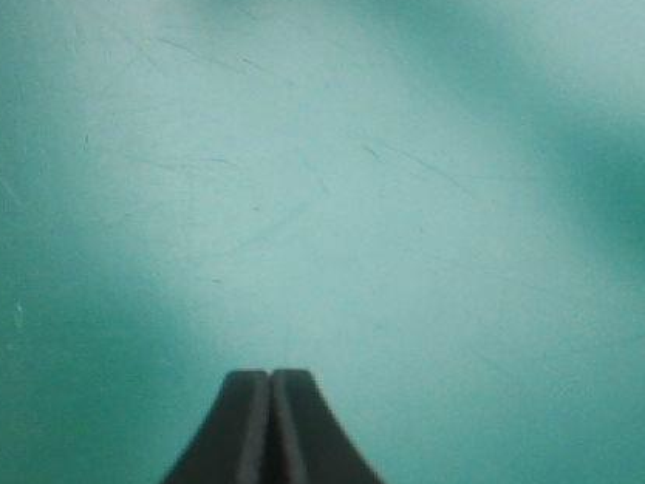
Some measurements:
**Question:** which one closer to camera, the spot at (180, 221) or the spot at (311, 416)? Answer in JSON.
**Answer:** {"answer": "spot at (311, 416)"}

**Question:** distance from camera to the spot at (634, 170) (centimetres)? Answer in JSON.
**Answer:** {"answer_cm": 34.4}

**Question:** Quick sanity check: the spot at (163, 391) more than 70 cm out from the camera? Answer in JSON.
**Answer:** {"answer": false}

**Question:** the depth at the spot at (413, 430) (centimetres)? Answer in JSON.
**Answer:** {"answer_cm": 31.2}

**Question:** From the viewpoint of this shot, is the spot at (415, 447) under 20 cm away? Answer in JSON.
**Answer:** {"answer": false}

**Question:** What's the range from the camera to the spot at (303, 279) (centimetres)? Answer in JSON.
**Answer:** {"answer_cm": 30.5}

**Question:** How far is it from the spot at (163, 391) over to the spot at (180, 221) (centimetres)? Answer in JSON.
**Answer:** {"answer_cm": 6.6}

